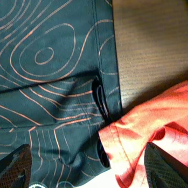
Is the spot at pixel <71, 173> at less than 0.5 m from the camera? yes
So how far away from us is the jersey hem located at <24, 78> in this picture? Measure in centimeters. Looks like 21.1 cm.
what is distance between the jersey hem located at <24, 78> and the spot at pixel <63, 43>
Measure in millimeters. Best guess: 65 mm.
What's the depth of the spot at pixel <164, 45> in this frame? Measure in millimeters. Somewhere near 179 mm.
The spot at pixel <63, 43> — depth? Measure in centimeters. Roughly 19.5 cm from the viewpoint.
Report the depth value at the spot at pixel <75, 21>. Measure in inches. Close to 7.4 in.
